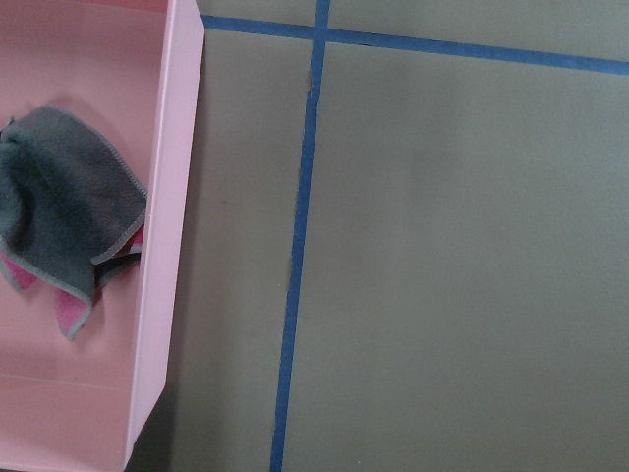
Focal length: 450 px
Any idea how far the spot at pixel (546, 428) is from the spot at pixel (423, 337) (inches)? Just the number.
=> 5.2
depth of the spot at pixel (194, 24)
Report lengths in inches. Just the number.
=> 12.6
depth from camera for the spot at pixel (130, 121)
Report lengths in inches. Just the number.
=> 14.3
In this picture, how far from the camera is the spot at pixel (373, 289) (inches)? Just the number.
=> 14.8
how far away is the spot at pixel (264, 167) from the camera in this shot
Report lengths in inches. Just the number.
=> 14.5
Distance from camera to the spot at pixel (230, 422): does it exceed 23 inches? Yes or no?
=> No
